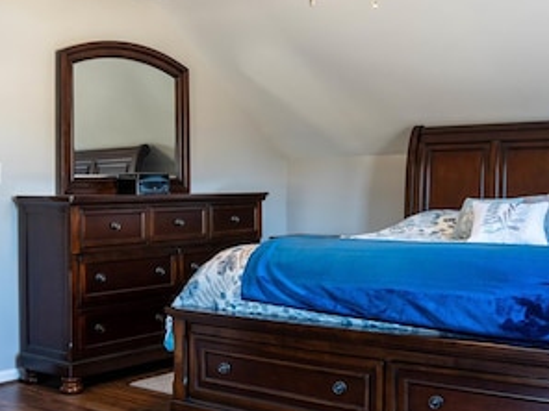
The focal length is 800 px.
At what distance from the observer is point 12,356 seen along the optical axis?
4.48 m

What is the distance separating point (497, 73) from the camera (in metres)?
4.90

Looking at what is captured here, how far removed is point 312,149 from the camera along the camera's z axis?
20.5 feet

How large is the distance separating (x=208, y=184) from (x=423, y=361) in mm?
3030

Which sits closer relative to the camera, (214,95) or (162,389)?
(162,389)

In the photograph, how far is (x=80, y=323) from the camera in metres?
4.25

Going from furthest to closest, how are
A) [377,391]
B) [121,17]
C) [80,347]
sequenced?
[121,17] → [80,347] → [377,391]

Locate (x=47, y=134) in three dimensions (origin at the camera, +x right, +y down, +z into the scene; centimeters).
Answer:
(-134, -42, 463)

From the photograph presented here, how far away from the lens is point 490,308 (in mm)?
2786

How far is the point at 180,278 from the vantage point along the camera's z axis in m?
4.84

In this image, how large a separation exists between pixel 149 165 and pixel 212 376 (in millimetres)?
2057

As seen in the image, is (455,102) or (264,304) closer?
(264,304)

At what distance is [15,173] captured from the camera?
14.7 feet

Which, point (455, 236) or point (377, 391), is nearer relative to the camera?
point (377, 391)

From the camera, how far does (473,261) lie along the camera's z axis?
2.90 meters

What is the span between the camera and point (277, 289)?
3.25m

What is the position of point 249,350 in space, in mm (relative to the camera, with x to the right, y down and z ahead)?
(-108, 606, 3359)

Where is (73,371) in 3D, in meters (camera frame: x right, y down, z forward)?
(-1.06, 0.88, 4.20)

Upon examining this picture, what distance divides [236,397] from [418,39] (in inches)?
99.7

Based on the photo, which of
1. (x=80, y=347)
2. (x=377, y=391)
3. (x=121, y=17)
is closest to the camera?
(x=377, y=391)

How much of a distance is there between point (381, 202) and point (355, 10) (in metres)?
1.69

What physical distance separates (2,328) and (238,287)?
1756 millimetres

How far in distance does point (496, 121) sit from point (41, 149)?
2.90 meters
